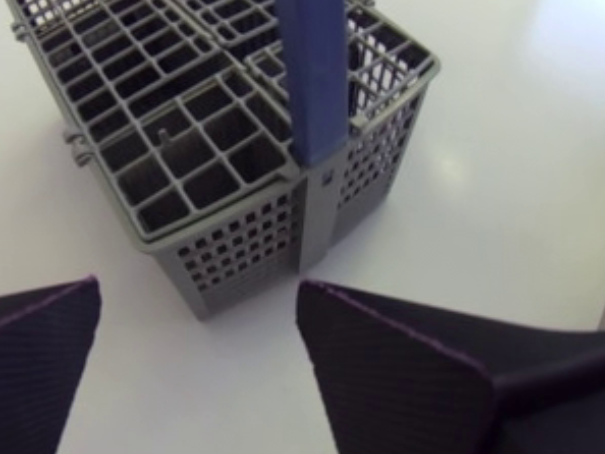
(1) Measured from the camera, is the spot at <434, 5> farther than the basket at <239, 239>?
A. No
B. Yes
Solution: B. Yes
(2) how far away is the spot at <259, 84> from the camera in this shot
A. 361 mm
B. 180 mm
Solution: B. 180 mm
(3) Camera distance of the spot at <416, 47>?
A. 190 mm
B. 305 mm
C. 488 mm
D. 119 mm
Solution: A. 190 mm
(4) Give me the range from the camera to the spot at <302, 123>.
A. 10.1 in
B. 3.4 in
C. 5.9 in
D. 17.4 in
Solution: C. 5.9 in
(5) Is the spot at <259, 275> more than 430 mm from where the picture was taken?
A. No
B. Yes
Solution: A. No
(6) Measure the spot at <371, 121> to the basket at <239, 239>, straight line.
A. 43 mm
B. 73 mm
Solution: B. 73 mm
